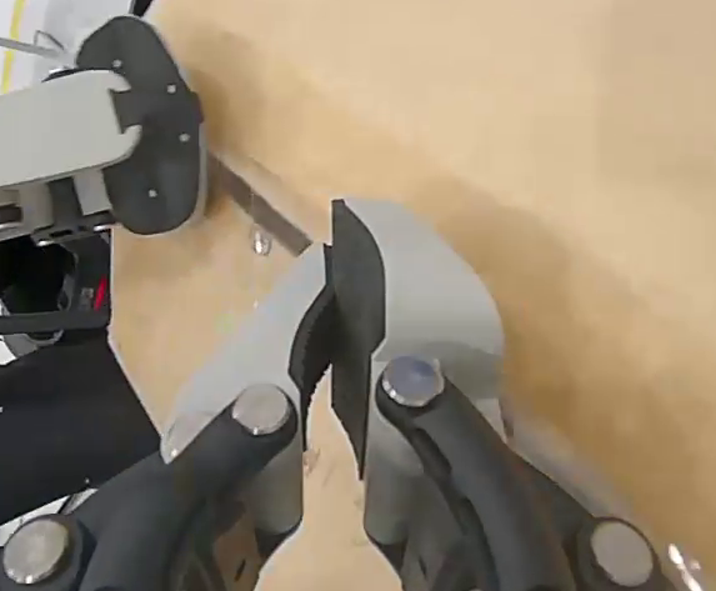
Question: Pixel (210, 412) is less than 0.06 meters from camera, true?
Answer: No

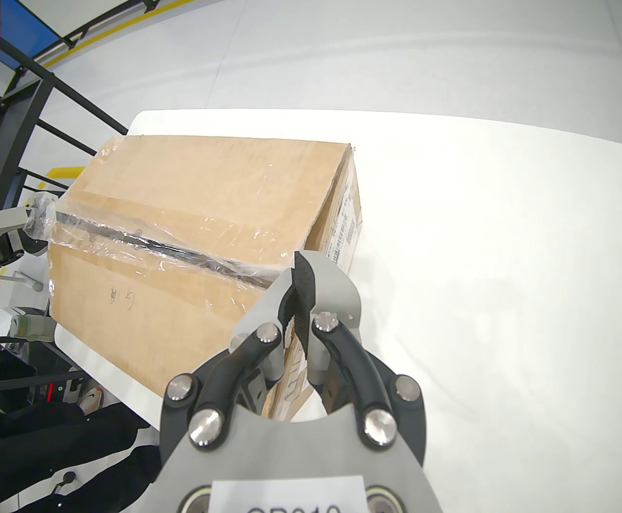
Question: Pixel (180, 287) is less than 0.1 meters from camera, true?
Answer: No

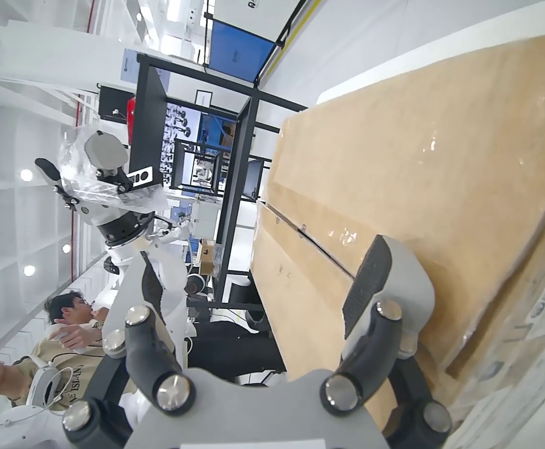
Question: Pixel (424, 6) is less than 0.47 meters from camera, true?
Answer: No

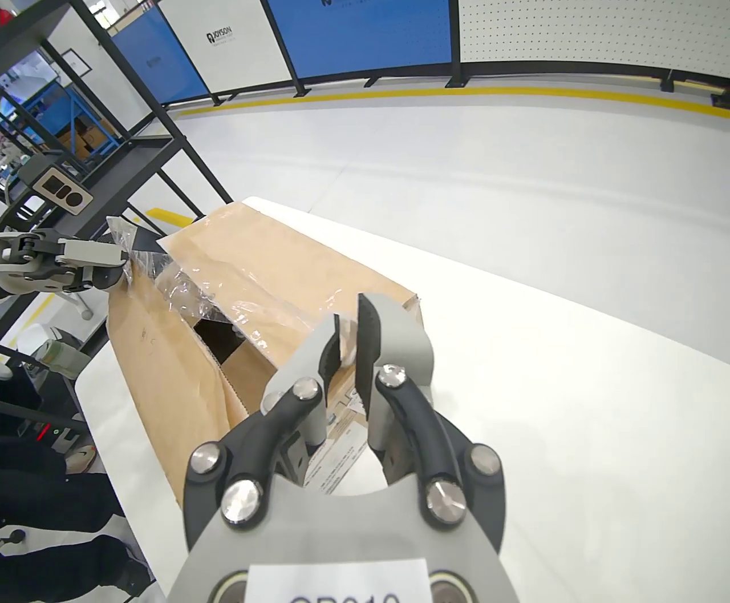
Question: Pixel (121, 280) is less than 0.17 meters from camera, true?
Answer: No

